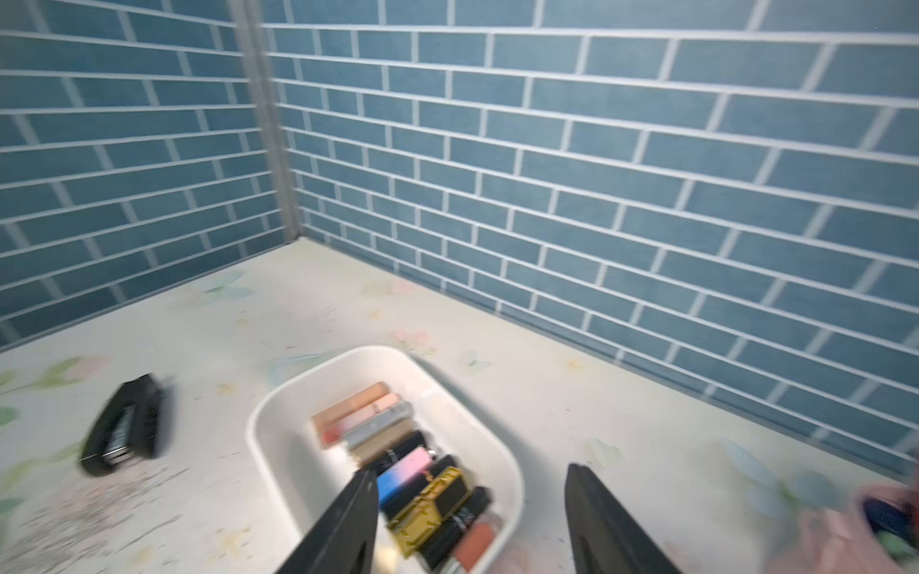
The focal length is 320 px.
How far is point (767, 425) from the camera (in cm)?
43.3
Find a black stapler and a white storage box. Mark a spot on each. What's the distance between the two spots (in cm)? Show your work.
Black stapler: pixel (122, 435), depth: about 32.0 cm
White storage box: pixel (308, 473), depth: about 33.2 cm
Offset in the image plane: about 18.3 cm
Depth offset = 33.2 - 32.0 = 1.2 cm
Distance = sqrt(offset in the image plane^2 + depth offset^2) = sqrt(18.3^2 + 1.2^2) = 18.3 cm
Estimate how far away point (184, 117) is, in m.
0.567
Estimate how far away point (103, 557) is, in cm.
26.5
